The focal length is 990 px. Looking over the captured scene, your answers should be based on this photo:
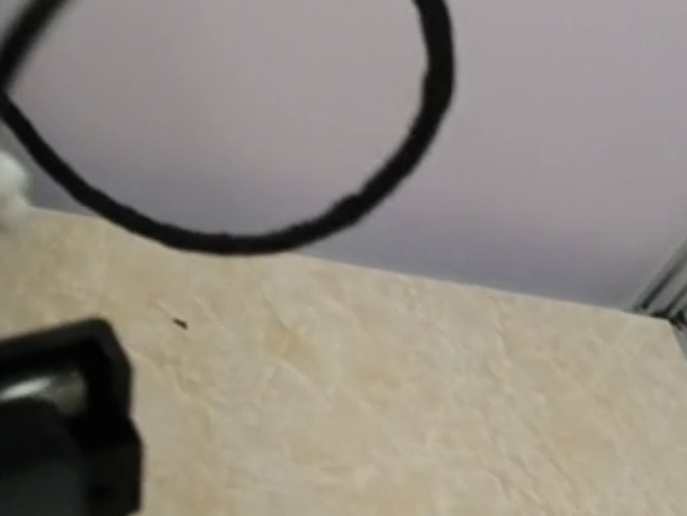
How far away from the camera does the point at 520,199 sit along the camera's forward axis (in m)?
0.849

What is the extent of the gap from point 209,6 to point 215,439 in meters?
0.286

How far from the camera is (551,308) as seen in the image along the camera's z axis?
857mm

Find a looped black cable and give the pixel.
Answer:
(415, 71)

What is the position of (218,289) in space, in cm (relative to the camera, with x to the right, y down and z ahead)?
(-8.9, 2.2, 71.1)

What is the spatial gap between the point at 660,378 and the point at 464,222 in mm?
223

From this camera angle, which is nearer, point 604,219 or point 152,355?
point 152,355

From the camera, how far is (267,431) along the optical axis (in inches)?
25.11

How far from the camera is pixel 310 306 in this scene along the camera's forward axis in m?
0.738

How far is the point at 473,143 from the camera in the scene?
79.1 cm

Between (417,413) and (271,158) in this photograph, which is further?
(271,158)

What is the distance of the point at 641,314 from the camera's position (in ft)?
3.182

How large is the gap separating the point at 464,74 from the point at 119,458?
0.580 m

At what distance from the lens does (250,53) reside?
2.275 ft

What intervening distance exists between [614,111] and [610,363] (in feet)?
0.707

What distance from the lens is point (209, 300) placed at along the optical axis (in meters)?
0.700

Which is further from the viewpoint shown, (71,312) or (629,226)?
(629,226)

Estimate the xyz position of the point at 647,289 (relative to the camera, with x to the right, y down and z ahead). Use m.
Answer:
(0.303, 0.032, 0.964)
